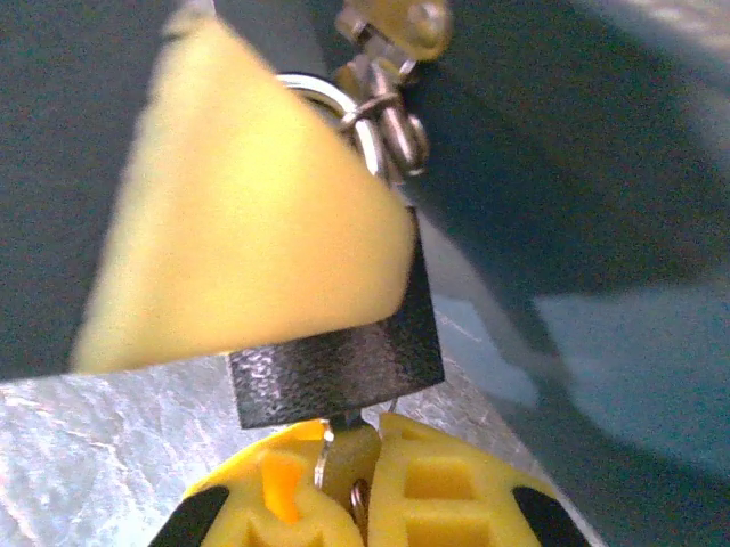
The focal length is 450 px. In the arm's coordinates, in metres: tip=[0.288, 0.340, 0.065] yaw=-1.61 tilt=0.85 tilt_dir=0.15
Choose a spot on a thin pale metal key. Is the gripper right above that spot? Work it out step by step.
Thin pale metal key: pixel (324, 447)
Spot straight below the gripper: (371, 437)
Error right in the image ≈ -0.004 m
Error up in the image ≈ -0.002 m
Image right, in the arm's axes = (cos(yaw), sin(yaw)) = (cos(-1.61), sin(-1.61)) = (-0.039, -0.999)
Image up, in the arm's axes = (-sin(yaw), cos(yaw)) = (0.999, -0.039)
Move = error right × image right + error up × image up = -0.004 × (-0.039, -0.999) + (-0.002) × (0.999, -0.039) = (-0.002, 0.004) m
Target = tip + move = (0.288, 0.340) + (-0.002, 0.004) = (0.286, 0.344) m
Length of the move = √((-0.002)² + 0.004²) = 0.004 m
Lined up (within 0.02 m)? 0.004 < 0.02, so yes
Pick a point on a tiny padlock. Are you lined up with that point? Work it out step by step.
Tiny padlock: pixel (342, 359)
Spot straight below the gripper: (371, 437)
Error right in the image ≈ 0.003 m
Error up in the image ≈ 0.010 m
Image right, in the arm's axes = (cos(yaw), sin(yaw)) = (cos(-1.61), sin(-1.61)) = (-0.039, -0.999)
Image up, in the arm's axes = (-sin(yaw), cos(yaw)) = (0.999, -0.039)
Move = error right × image right + error up × image up = 0.003 × (-0.039, -0.999) + 0.010 × (0.999, -0.039) = (0.010, -0.003) m
Target = tip + move = (0.288, 0.340) + (0.010, -0.003) = (0.298, 0.337) m
Length of the move = √(0.010² + (-0.003)²) = 0.010 m
Lined up (within 0.02 m)? 0.010 < 0.02, so yes
